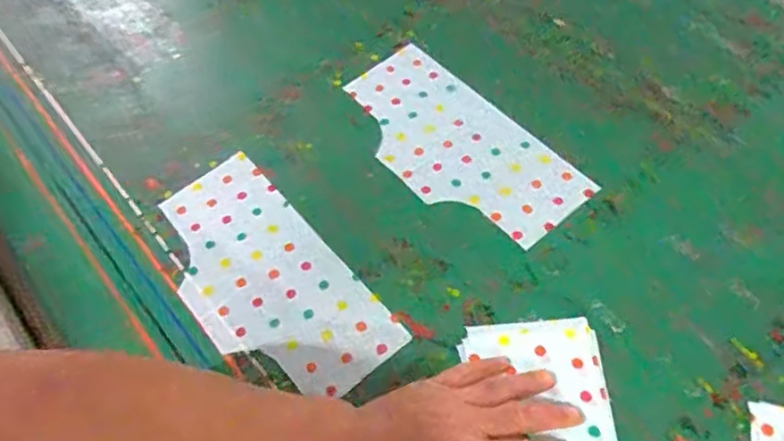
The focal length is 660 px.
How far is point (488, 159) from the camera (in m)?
0.690
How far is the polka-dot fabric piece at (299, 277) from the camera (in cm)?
63.0
